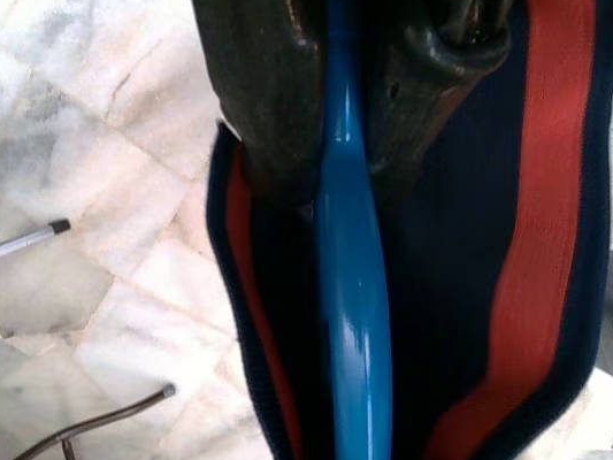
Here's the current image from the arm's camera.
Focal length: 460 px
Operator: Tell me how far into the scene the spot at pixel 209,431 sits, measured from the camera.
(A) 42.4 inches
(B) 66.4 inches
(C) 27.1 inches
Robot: A
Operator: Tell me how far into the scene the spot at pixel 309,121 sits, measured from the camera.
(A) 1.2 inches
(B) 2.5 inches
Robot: B
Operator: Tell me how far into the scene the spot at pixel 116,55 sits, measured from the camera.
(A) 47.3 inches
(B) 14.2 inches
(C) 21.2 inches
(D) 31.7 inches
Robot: D
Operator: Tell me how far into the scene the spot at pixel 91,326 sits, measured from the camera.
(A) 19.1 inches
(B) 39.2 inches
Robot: B
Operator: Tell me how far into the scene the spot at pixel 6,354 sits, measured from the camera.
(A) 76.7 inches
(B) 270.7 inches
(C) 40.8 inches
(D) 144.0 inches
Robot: C
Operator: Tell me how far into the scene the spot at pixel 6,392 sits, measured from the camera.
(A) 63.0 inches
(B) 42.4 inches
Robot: B
